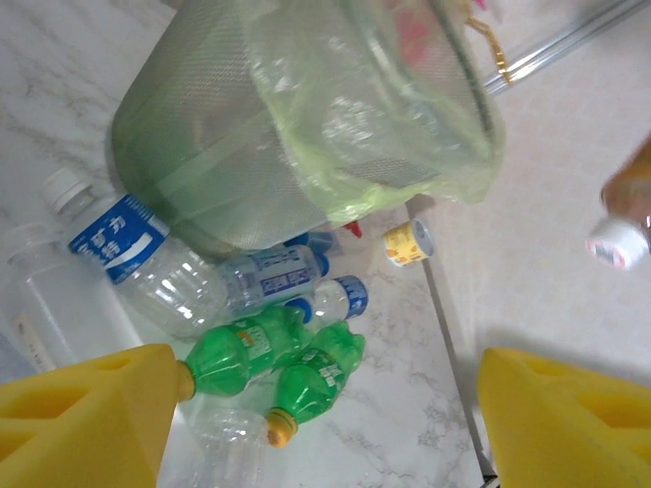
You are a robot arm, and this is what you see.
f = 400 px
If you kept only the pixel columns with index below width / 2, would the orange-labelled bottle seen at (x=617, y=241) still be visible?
No

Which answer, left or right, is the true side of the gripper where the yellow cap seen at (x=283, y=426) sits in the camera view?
Left

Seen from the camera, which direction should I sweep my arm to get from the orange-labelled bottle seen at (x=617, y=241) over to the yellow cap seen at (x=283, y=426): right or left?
Left

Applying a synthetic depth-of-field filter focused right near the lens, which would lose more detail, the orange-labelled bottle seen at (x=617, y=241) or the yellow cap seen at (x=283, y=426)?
The yellow cap

